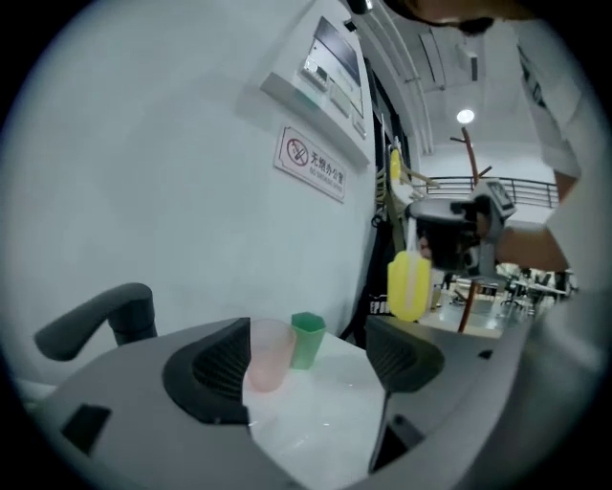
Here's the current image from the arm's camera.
<question>ok so point (290, 263) and the pink cup seen at (268, 353), which one is further away from the camera in this shot
Use a full sentence.</question>
<answer>Measured from the camera, the farther of point (290, 263) and the pink cup seen at (268, 353) is point (290, 263).</answer>
<question>I'd like to know the distance between the pink cup seen at (268, 353) and point (319, 200). A rough figure will do. Use a full sentence.</question>
<answer>The estimated distance from point (319, 200) to the pink cup seen at (268, 353) is 336 mm.</answer>
<question>Of point (213, 263) and point (385, 351), which one is farther from the camera? Use a full sentence.</question>
<answer>As for point (385, 351) and point (213, 263), the farther away is point (213, 263).</answer>
<question>What's the distance to the green cup seen at (306, 339) from the camera position? A rough figure will do. Use a full sentence.</question>
<answer>From where the picture was taken, the green cup seen at (306, 339) is about 211 mm away.</answer>
<question>Tell me the distance from the viewpoint to point (319, 200). A rough figure will do. Use a full sentence.</question>
<answer>From the lens, point (319, 200) is about 359 mm away.</answer>
